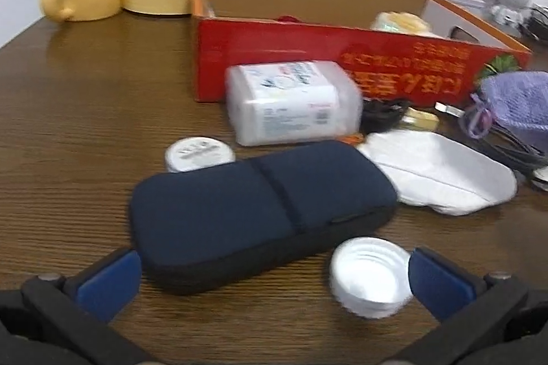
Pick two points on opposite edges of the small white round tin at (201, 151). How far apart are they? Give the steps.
Actual size ≈ 4.3 cm
Edges: (164, 159), (229, 146)
Apparent size = √((229 − 164)² + (159 − 146)²) = 66 px
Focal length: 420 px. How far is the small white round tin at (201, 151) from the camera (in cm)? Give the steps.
Depth = focal length × actual size ÷ apparent size = 420 × 4.3 ÷ 66 = 27.4 cm
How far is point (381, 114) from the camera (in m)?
0.314
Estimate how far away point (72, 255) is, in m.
0.194
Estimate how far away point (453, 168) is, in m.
0.269
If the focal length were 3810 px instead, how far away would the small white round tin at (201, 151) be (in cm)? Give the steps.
Depth = focal length × actual size ÷ apparent size = 3810 × 4.3 ÷ 66 = 248.2 cm
